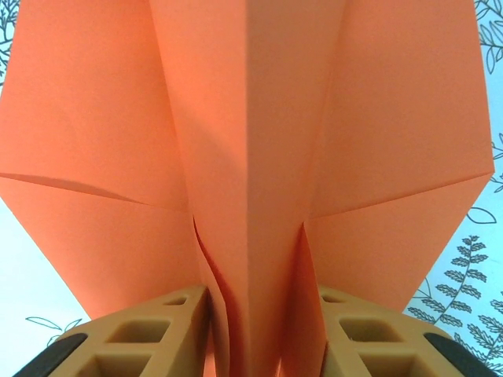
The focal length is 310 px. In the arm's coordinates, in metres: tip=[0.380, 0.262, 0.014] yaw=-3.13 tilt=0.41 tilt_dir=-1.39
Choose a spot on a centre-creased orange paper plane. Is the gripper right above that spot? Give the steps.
Centre-creased orange paper plane: at (251, 157)
Where the gripper would land: (254, 300)
Offset right in the image ≈ 0.001 m
Offset up in the image ≈ 0.042 m
Image right, in the arm's axes = (cos(yaw), sin(yaw)) = (cos(-3.13), sin(-3.13)) = (-1.000, -0.012)
Image up, in the arm's axes = (-sin(yaw), cos(yaw)) = (0.012, -1.000)
Move = offset right × image right + offset up × image up = 0.001 × (-1.000, -0.012) + 0.042 × (0.012, -1.000) = (0.000, -0.042) m
Target = tip + move = (0.380, 0.262) + (0.000, -0.042) = (0.380, 0.220) m
Length of the move = √(0.000² + (-0.042)²) = 0.042 m
Lined up (within 0.02 m)? 0.042 ≥ 0.02, so no
